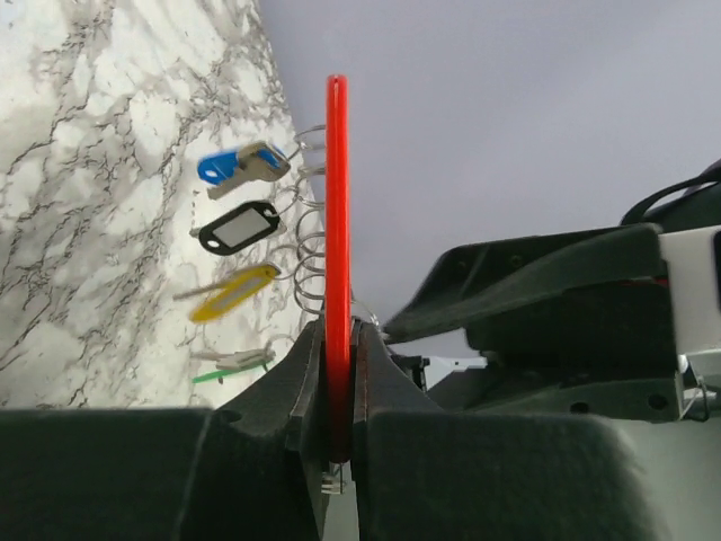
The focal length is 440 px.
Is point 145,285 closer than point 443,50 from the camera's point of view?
Yes

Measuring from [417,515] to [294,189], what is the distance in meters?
0.64

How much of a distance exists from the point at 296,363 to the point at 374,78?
2.184ft

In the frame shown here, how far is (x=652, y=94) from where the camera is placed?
65.8 cm

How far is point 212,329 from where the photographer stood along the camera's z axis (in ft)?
1.19

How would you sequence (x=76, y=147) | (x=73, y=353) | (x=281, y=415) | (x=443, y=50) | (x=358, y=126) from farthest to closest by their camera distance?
(x=358, y=126)
(x=443, y=50)
(x=76, y=147)
(x=73, y=353)
(x=281, y=415)

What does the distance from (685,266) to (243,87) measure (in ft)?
1.57

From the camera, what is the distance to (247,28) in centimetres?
55.5

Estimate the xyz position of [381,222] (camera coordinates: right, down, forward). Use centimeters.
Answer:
(3.1, -9.8, 81.0)

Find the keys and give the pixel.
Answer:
[236, 230]

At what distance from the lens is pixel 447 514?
0.096ft

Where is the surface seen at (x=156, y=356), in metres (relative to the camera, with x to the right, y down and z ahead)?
(-0.135, 0.052, 0.286)

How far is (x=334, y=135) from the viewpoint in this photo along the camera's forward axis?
4.80 inches

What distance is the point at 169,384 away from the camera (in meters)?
0.30

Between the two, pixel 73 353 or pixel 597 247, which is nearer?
pixel 597 247

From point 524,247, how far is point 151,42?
1.041 ft

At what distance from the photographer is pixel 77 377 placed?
8.78 inches

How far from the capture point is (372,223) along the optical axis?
0.81m
